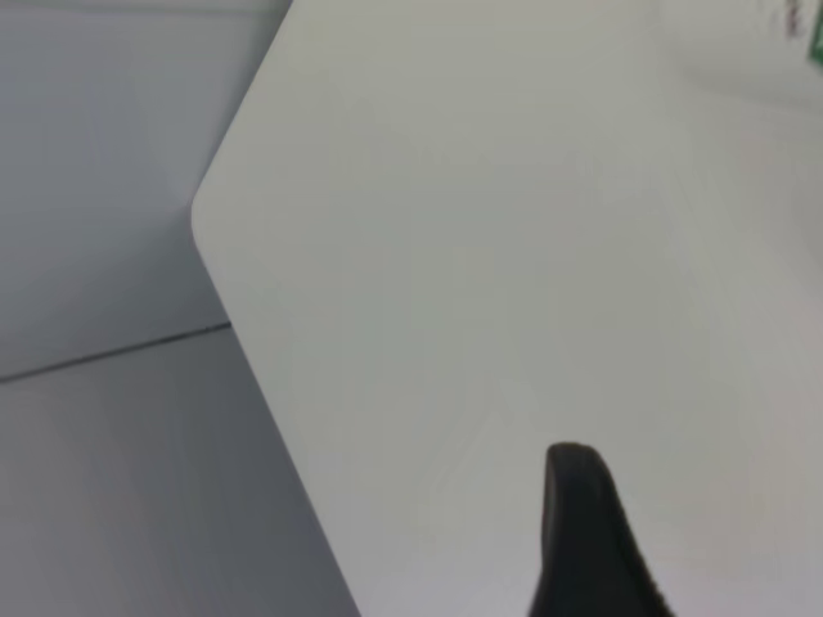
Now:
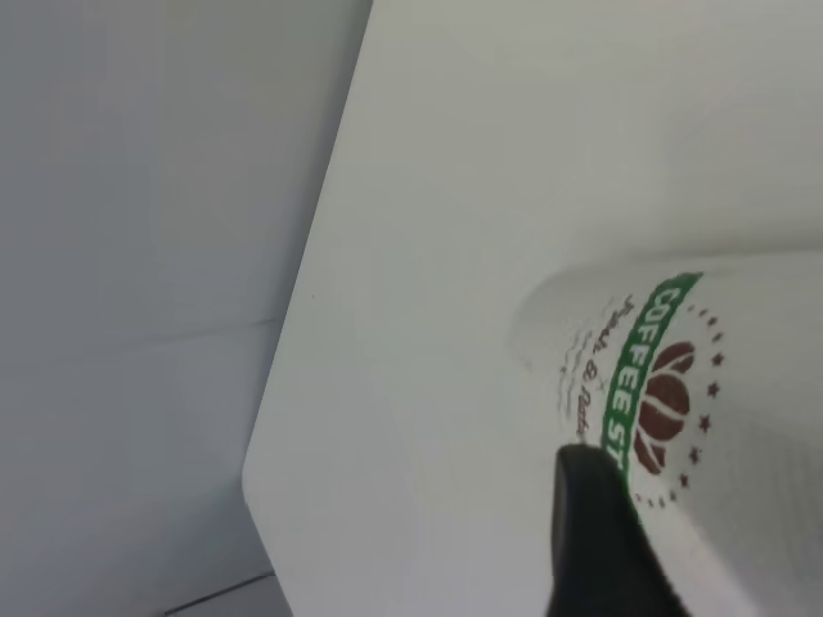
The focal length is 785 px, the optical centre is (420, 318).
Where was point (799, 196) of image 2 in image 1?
out of view
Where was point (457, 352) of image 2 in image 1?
[509, 46]
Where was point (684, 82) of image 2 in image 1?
out of view
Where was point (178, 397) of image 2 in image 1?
[160, 102]
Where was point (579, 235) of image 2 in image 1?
out of view
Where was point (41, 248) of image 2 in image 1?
out of view
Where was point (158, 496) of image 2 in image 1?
[111, 218]
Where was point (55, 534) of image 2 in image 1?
[4, 239]
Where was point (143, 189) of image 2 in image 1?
out of view
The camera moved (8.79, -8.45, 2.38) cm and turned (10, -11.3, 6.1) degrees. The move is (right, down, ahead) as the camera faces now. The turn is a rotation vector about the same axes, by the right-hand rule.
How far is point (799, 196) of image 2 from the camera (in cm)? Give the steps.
In image 1: out of view, so can't triangulate
Depth ≈ 20.4 cm
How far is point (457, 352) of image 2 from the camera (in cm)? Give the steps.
In image 1: (509, 46)
Lens distortion: small
Without the rotation = (509, 46) rotated by (-10, 11.3, -6.1) degrees = (641, 169)
Shift in x = 641 - 457 = 184 px
Pixels from centre = 641 - 420 = 221 px
Depth = (focal length * move right - pixels from centre * move ahead) / shift = (785 * 8.79 - 221 * 2.38) / 184 = (6900.15 - 525.98) / 184 = 6374.17 / 184 = 34.6 cm
